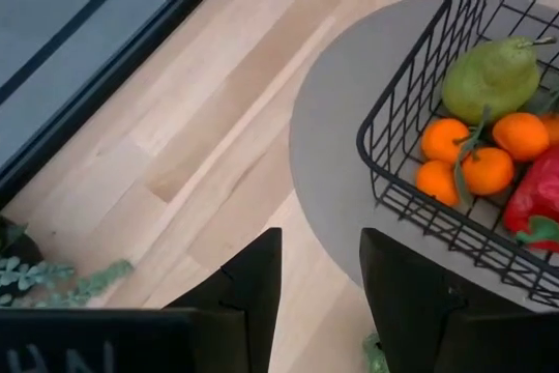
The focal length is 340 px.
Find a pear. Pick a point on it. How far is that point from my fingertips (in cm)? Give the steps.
Where the fingertips would meet: at (318, 247), depth ≈ 11.0 cm
Pear: at (493, 78), depth ≈ 27.9 cm
Forward = object depth − fingertip depth = 27.9 − 11.0 = 16.9 cm
Right of the fingertips ≈ 16.3 cm
Down from the fingertips ≈ -11.2 cm
Distance = √(forward² + right² + down²) = √(16.9² + 16.3² + (-11.2)²) = 26.0 cm
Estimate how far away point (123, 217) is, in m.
0.347
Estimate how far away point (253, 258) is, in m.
0.082
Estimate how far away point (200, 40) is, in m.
0.414
